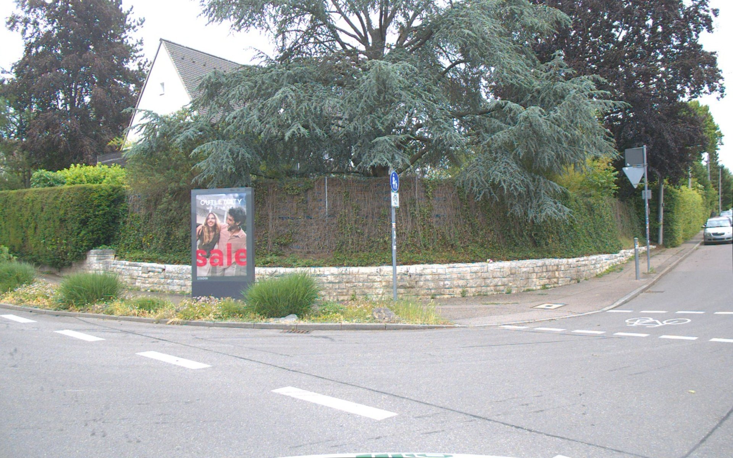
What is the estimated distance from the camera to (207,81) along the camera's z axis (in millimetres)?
16165

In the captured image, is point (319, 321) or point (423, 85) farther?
point (423, 85)

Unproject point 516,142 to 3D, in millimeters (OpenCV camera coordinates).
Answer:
(3832, -2109, 16417)

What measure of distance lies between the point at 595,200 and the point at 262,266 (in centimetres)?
1591

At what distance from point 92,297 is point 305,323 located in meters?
4.95

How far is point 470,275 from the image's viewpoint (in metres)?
16.4

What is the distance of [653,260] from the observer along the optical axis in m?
25.9

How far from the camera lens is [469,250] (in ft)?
57.1

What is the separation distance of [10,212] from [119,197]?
275 inches

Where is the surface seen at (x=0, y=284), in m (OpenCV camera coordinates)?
(-9.00, 1.36, 14.93)

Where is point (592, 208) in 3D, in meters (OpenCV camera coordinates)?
(8.94, -0.63, 25.08)

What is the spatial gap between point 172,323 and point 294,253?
19.2 feet

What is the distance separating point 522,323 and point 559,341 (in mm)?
2368

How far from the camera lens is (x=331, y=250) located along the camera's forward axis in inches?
671

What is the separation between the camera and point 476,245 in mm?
17511

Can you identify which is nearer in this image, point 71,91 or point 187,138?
point 187,138

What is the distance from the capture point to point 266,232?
17242 mm

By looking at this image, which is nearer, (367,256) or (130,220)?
(367,256)

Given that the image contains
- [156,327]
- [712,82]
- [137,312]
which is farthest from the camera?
[712,82]

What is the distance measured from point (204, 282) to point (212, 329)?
2.78m

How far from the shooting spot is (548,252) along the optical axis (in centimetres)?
1877

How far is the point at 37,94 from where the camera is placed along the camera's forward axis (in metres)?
41.9

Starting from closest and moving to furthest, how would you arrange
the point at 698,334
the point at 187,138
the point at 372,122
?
the point at 698,334 < the point at 372,122 < the point at 187,138
